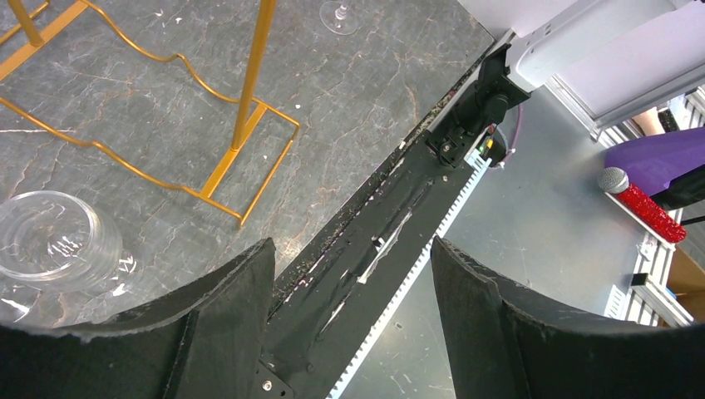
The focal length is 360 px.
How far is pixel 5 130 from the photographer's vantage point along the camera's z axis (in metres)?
0.391

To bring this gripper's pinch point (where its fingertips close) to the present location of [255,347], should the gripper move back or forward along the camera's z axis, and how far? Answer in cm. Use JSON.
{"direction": "back", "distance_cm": 3.0}

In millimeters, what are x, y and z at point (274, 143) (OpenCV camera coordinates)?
(-118, -81, 506)

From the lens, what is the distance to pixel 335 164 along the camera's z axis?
53.3 centimetres

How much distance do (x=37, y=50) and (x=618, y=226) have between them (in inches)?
38.37

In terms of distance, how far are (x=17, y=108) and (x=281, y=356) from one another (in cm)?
40.6

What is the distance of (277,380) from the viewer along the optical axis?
0.415m

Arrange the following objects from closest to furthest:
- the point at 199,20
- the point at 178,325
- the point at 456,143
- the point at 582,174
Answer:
the point at 178,325, the point at 199,20, the point at 456,143, the point at 582,174

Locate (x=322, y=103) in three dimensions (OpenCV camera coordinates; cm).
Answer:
(-5.5, -15.0, 55.4)

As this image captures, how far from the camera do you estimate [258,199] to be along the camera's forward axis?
475 mm

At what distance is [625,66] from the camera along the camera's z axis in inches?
27.91

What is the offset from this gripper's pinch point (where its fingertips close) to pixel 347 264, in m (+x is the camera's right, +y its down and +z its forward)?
(-0.013, 0.069, 0.343)

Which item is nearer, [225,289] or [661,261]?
[225,289]

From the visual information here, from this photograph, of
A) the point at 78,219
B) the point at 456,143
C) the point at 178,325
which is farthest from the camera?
the point at 456,143

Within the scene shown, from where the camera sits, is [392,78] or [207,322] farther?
[392,78]

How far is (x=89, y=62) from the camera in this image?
17.45 inches

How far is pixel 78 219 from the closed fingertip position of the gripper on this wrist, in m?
0.218

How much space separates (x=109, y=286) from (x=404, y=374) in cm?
37.0

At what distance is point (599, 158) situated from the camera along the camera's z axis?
30.54 inches

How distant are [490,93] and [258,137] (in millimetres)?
343

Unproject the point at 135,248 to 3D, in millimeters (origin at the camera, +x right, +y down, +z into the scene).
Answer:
(-253, 53, 406)

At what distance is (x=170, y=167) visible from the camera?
1.458 ft

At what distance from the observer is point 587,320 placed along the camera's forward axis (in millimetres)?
69

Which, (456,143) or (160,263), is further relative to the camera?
(456,143)

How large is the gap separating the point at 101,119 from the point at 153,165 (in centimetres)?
8.1

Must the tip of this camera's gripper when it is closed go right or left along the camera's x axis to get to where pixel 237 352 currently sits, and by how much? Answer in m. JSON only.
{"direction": "left", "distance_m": 0.032}

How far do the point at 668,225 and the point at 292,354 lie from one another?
2.629 ft
